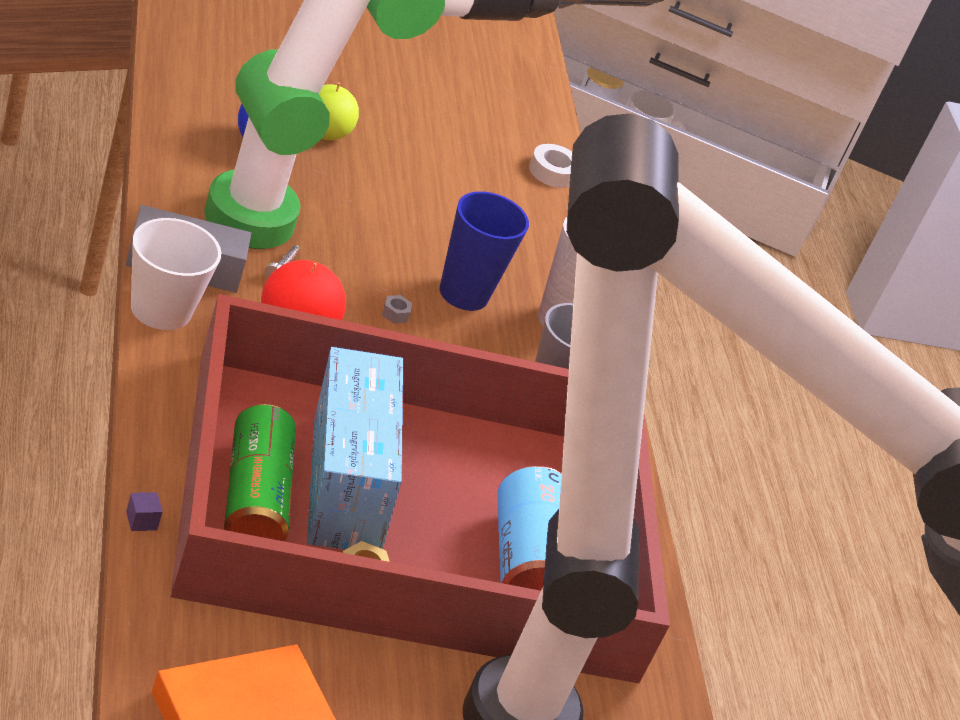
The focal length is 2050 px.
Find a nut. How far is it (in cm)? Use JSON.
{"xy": [396, 309], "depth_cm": 198.7}
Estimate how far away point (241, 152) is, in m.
1.981
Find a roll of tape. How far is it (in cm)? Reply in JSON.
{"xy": [550, 171], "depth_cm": 223.9}
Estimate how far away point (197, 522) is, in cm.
161.3
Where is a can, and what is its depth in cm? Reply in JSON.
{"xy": [261, 473], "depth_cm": 170.3}
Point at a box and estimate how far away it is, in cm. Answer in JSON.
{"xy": [356, 450], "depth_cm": 170.2}
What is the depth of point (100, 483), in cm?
287.9
